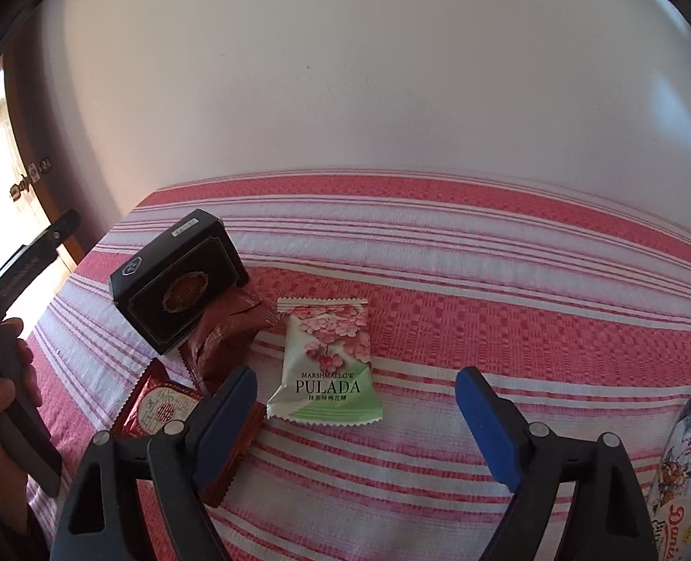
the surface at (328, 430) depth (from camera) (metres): 0.119
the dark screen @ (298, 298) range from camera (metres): can't see any dark screen
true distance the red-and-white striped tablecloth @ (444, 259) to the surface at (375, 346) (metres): 0.085
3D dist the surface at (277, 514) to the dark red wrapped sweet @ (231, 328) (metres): 0.095
